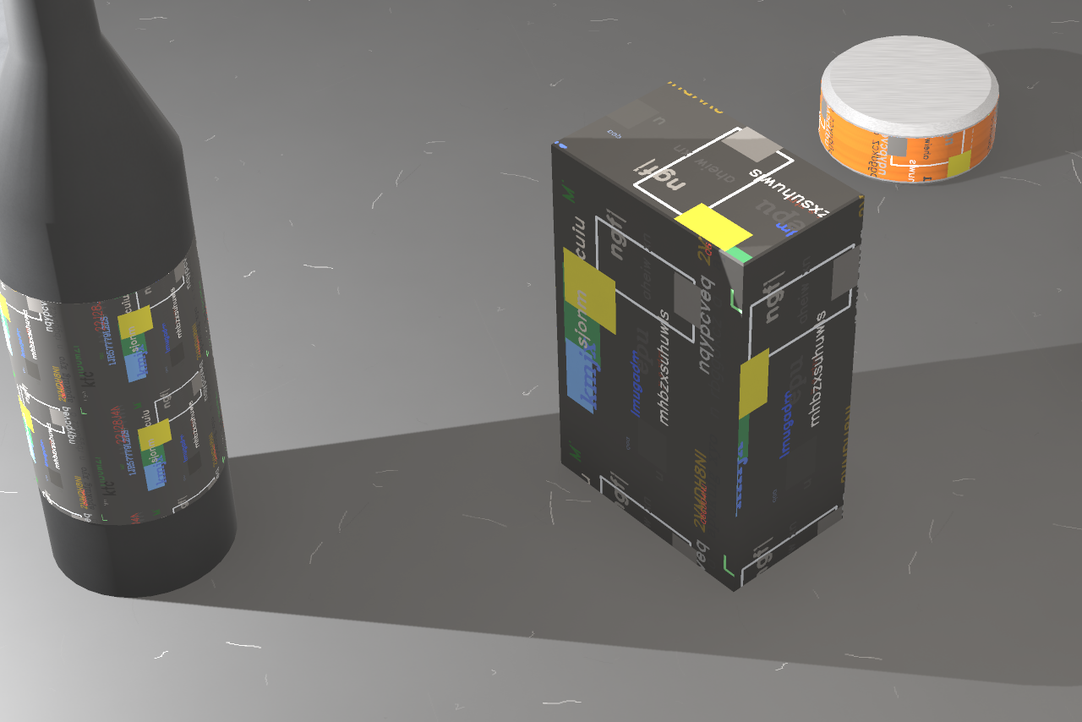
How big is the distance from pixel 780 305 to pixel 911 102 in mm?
305

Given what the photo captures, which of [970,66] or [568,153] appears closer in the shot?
[568,153]

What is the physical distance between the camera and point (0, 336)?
3.660 ft

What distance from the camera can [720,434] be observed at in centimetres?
93.4

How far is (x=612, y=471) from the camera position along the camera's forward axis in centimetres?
100.9

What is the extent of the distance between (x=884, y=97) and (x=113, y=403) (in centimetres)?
43.6

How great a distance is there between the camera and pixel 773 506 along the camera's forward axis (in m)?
0.967

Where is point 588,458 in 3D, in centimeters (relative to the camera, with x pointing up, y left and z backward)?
(-4.0, -2.0, -101.9)

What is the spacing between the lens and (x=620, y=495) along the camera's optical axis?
3.325 ft

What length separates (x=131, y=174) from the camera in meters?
0.871

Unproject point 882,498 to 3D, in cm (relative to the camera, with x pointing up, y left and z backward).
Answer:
(-5.6, -14.1, -101.8)

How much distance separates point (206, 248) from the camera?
1162 millimetres

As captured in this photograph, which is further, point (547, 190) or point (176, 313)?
point (547, 190)

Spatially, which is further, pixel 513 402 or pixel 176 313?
pixel 513 402

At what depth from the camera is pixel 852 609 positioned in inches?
38.20

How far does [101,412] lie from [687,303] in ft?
0.728

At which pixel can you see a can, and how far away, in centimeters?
(908, 110), 117.1 centimeters

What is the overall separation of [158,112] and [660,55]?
0.439 meters
